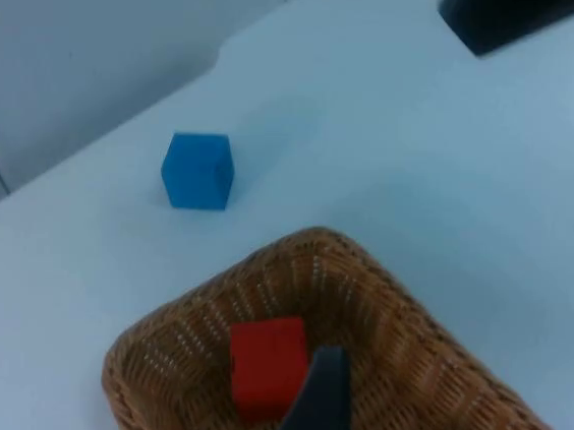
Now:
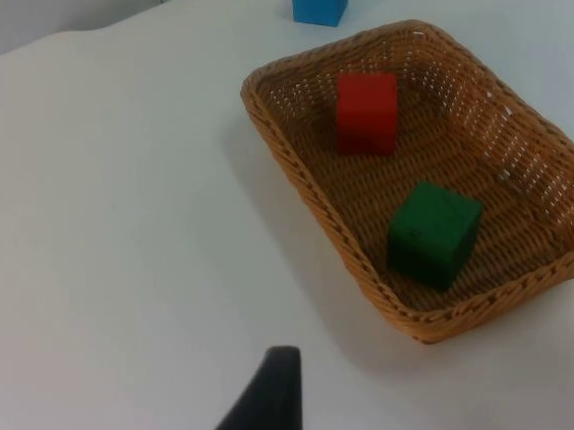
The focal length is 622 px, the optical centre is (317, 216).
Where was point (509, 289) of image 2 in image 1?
out of view
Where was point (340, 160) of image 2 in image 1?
out of view
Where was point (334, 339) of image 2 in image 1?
out of view
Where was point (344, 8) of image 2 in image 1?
[231, 186]
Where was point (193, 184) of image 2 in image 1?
out of view
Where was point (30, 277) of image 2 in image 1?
out of view
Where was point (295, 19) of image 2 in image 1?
[173, 205]
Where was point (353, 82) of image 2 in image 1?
[250, 339]
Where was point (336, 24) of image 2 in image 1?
[224, 207]
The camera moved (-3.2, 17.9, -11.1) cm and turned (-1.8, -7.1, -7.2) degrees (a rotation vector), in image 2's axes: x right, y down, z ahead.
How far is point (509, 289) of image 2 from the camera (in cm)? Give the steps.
Same point in image 1: out of view, so can't triangulate
Estimated depth ≈ 39.1 cm
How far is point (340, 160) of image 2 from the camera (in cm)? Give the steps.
Same point in image 1: out of view, so can't triangulate
Estimated depth ≈ 54.5 cm
